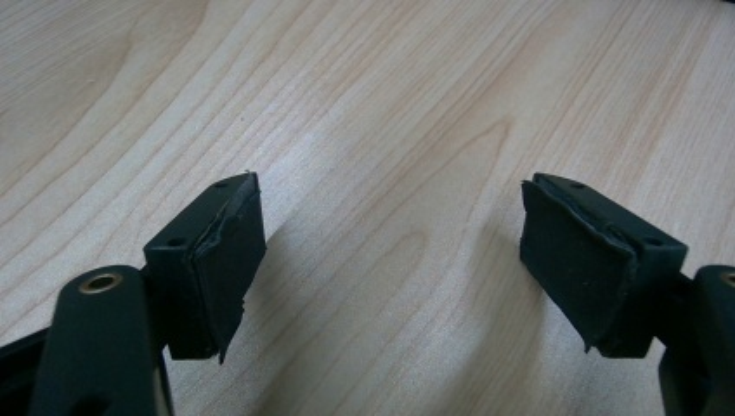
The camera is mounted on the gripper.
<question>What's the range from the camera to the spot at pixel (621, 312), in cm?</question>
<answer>6.6 centimeters</answer>
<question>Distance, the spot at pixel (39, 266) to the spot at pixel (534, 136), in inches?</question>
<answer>5.8 inches</answer>
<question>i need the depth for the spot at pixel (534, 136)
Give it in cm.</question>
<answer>11.9 centimeters</answer>
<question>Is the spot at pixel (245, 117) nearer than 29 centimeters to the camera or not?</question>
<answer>yes</answer>
